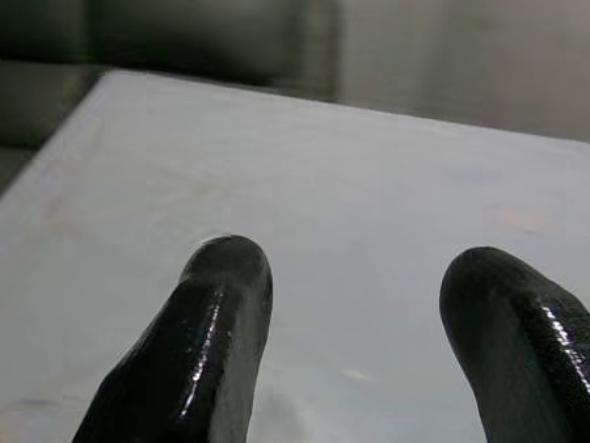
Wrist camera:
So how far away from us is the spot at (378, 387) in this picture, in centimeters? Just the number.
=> 23.5
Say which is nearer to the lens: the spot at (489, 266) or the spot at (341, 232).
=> spot at (489, 266)
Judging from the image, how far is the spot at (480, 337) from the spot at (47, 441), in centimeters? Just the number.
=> 16.5
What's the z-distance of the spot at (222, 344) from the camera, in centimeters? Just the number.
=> 6.6
